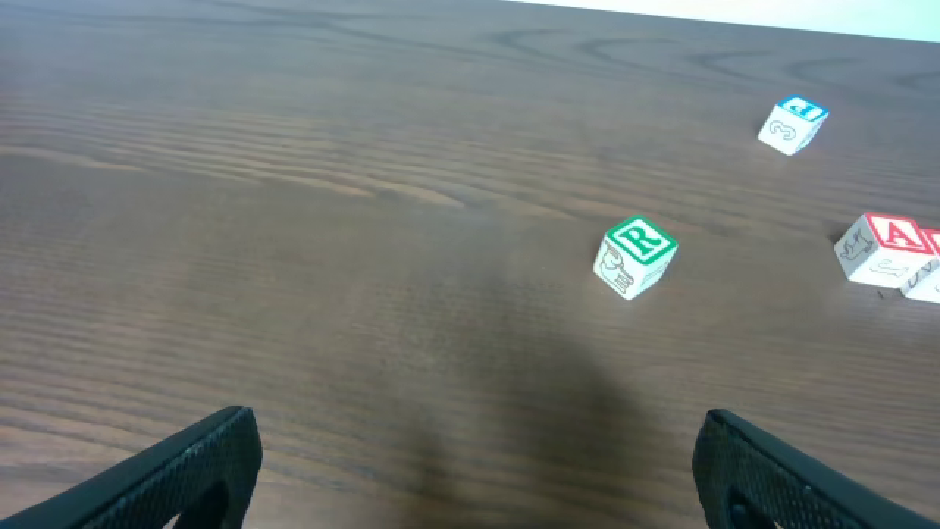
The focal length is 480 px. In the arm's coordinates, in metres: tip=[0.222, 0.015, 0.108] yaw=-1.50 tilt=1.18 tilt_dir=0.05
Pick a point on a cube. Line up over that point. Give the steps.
Cube: pixel (638, 247)
Going straight down, the gripper lands: below the image
Error right in the image ≈ 0.093 m
Error up in the image ≈ 0.140 m
Image right, in the arm's axes = (cos(yaw), sin(yaw)) = (cos(-1.50), sin(-1.50)) = (0.071, -0.997)
Image up, in the arm's axes = (-sin(yaw), cos(yaw)) = (0.997, 0.071)
Move = error right × image right + error up × image up = 0.093 × (0.071, -0.997) + 0.140 × (0.997, 0.071) = (0.146, -0.083) m
New position = tip + move = (0.222, 0.015) + (0.146, -0.083) = (0.368, -0.068) m
Length of the move = √(0.146² + (-0.083)²) = 0.168 m
Lined up already (within 0.02 m)? 0.168 ≥ 0.02, so no
